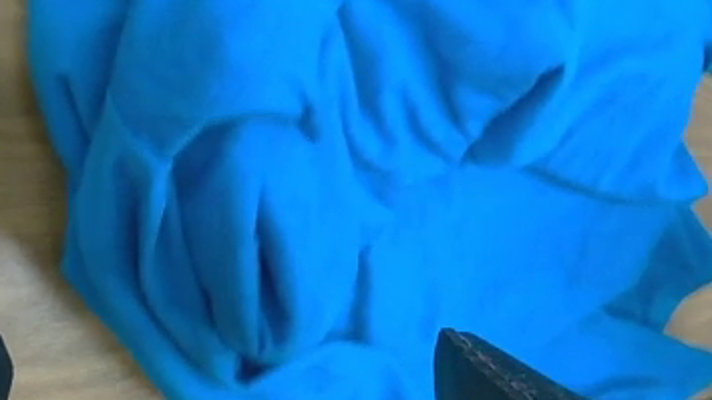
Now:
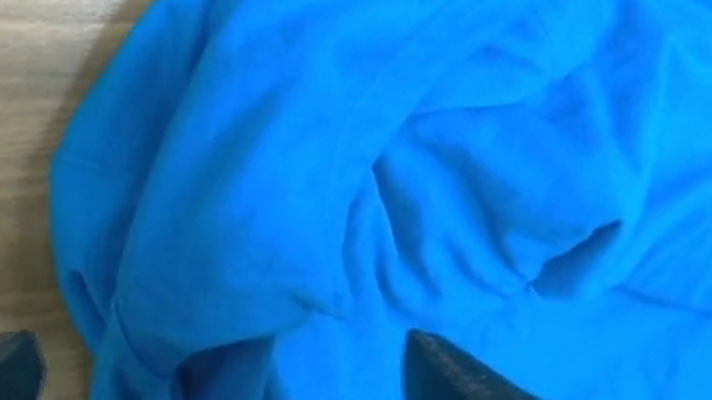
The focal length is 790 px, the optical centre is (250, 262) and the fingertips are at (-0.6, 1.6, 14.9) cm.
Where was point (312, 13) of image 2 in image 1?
out of view
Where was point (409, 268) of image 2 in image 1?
[368, 118]
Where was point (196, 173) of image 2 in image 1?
out of view
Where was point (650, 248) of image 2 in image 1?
[569, 127]
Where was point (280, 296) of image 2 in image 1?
[271, 89]
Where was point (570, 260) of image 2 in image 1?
[510, 118]
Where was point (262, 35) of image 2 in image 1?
out of view
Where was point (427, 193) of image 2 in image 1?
[386, 44]
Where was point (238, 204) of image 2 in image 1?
out of view
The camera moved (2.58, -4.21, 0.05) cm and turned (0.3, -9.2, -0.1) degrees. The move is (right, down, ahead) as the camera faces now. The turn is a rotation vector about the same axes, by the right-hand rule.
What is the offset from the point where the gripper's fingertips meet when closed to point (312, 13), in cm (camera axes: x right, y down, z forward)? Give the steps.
Same point in image 1: out of view, so can't triangulate
Depth by eye ~ 17.1 cm
Right of the camera = (x - centre x) * depth / focal length = (312 - 250) * 17.1 / 790 = 1.3 cm
Down from the camera = (y - centre y) * depth / focal length = (13 - 262) * 17.1 / 790 = -5.4 cm
Offset = (right, down, depth) - fingertips = (1.3, -5.4, 17.1) - (-0.6, 1.6, 14.9) = (1.9, -7.0, 2.2) cm
Between the fingers? no
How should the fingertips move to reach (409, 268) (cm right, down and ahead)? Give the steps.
Same point in image 1: (368, 118)
Lens distortion: small
Without the rotation = (368, 118) rotated by (-0.3, 9.2, 0.1) degrees = (502, 117)
Shift in y = 117 - 268 = -151 px
Pixels from centre = 117 - 262 = -145 px
Depth = (focal length * move down - pixels from centre * move ahead) / shift = (790 * (-4.21) - (-145) * 0.05) / (-151) = (-3325.9 - (-7.25)) / (-151) = -3318.65 / (-151) = 22.0 cm
Right of the camera = (x - centre x) * depth / focal length = (409 - 250) * 22.0 / 790 = 4.4 cm
Down from the camera = (y - centre y) * depth / focal length = (268 - 262) * 22.0 / 790 = 0.2 cm
Offset = (right, down, depth) - fingertips = (4.4, 0.2, 22.0) - (-0.6, 1.6, 14.9) = (5.0, -1.4, 7.1) cm
Between the fingers? no
